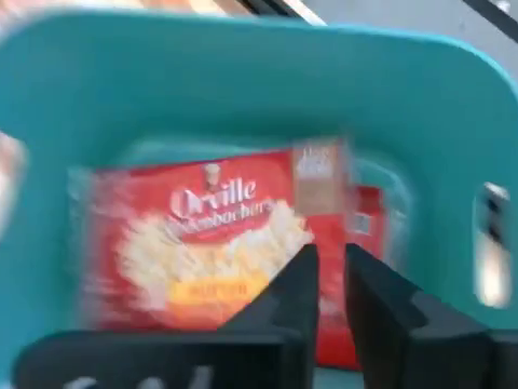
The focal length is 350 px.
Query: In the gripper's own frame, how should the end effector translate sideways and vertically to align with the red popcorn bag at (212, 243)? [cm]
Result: left 6.3, then down 4.4
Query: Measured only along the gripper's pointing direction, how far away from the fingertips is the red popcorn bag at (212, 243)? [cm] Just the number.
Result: 9.0
